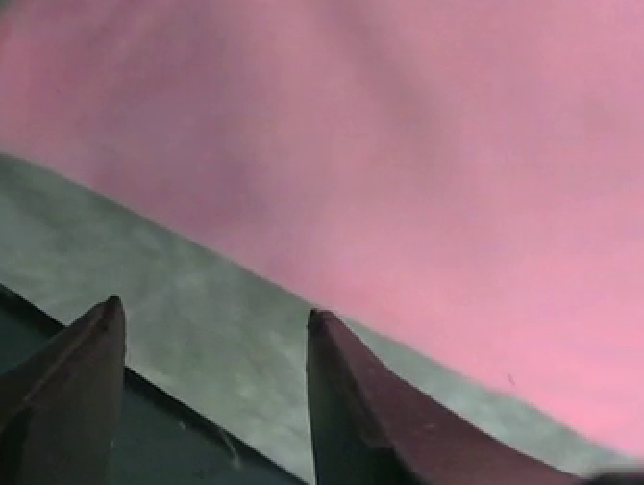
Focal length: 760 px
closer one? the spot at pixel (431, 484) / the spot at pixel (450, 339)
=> The spot at pixel (431, 484)
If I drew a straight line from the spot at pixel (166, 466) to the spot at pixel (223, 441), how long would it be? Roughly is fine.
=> About 2 centimetres
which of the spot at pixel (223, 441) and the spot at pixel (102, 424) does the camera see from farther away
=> The spot at pixel (223, 441)
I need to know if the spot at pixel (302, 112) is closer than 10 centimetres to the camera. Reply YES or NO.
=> NO
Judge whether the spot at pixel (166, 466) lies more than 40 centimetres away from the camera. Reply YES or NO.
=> NO
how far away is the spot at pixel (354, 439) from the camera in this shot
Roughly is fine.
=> About 9 centimetres
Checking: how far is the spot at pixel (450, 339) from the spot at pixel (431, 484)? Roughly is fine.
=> About 18 centimetres
